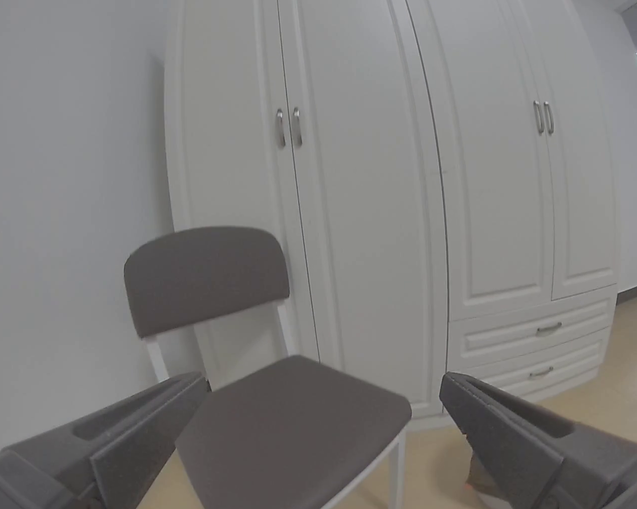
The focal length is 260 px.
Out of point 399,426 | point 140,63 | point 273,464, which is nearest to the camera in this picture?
point 273,464

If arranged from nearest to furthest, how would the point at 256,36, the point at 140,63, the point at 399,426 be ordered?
the point at 399,426 < the point at 256,36 < the point at 140,63

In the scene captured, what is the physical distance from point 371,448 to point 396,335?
1.378 ft

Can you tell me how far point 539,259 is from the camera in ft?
2.192

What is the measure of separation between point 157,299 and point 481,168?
0.876m

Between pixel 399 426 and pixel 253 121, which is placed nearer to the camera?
pixel 399 426

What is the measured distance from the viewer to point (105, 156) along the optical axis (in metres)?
0.665

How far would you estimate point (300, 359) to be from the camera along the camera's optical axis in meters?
0.657

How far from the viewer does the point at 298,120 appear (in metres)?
0.660

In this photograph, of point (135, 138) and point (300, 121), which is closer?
point (300, 121)

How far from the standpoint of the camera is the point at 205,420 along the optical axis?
0.433 m

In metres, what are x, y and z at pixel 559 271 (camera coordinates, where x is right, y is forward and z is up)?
(0.805, 0.667, -0.059)

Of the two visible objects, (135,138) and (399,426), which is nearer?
(399,426)

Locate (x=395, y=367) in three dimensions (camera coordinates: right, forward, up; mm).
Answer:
(239, 758, -356)

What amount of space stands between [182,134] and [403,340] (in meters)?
0.916

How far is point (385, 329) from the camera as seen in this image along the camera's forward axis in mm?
739

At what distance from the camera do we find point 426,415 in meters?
0.786

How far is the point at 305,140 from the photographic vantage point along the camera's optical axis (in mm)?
671

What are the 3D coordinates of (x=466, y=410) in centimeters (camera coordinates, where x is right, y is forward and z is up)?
(4.7, 6.9, -5.0)

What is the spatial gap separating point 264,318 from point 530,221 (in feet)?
2.841

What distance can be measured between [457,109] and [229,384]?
0.943 m

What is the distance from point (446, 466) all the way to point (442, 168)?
91.4 cm

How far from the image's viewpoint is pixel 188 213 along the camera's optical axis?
2.394 feet
